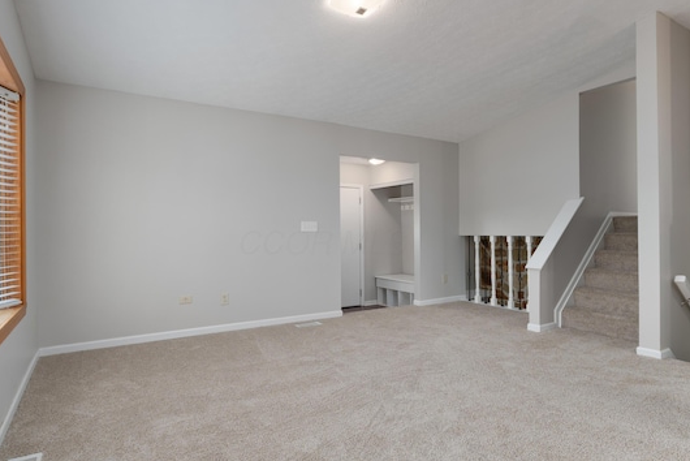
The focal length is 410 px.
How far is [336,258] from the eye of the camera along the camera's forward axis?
4928 mm

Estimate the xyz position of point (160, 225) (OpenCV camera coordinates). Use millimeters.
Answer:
(-1739, -42, 3817)

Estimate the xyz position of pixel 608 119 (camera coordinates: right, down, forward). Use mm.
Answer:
(3053, -1289, 5033)

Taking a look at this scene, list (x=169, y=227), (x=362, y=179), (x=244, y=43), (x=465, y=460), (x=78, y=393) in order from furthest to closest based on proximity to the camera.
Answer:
1. (x=362, y=179)
2. (x=169, y=227)
3. (x=244, y=43)
4. (x=78, y=393)
5. (x=465, y=460)

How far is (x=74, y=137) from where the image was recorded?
11.3 feet

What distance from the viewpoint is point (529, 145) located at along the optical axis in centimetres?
514

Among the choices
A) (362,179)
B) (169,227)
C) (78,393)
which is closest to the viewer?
(78,393)

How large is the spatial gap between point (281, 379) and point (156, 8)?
259 centimetres

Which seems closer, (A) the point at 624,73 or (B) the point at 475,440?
(B) the point at 475,440

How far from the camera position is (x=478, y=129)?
18.4ft

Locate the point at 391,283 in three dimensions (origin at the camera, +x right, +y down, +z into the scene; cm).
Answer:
(73, 85, 665)

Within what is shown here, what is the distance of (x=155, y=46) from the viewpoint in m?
3.05

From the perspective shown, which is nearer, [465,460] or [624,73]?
[465,460]

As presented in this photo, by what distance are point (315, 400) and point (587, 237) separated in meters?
3.79

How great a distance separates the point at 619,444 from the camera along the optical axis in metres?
2.00

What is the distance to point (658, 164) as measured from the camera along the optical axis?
336 cm

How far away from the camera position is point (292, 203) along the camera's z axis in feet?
15.1

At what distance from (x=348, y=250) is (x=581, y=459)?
197 inches

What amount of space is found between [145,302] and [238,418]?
2012 millimetres

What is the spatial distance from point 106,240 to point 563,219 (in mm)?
4504

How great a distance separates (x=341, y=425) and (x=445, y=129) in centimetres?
427

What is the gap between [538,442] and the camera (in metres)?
2.02

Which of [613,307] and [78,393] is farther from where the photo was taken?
[613,307]
